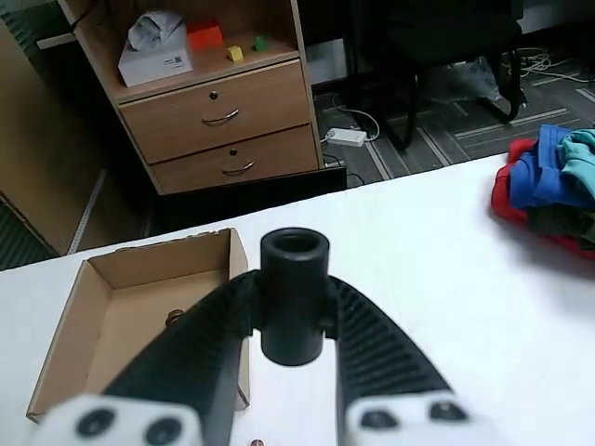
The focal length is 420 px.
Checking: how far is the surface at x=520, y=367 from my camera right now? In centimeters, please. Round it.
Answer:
31 cm.
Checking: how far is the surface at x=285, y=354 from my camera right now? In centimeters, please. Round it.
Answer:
13 cm.
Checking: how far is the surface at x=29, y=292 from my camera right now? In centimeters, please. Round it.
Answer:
46 cm.
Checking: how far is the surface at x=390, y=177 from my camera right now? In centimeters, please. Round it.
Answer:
161 cm.
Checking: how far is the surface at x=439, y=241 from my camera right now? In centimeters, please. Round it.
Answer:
41 cm.
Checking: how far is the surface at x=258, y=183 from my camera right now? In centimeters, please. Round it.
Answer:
113 cm.
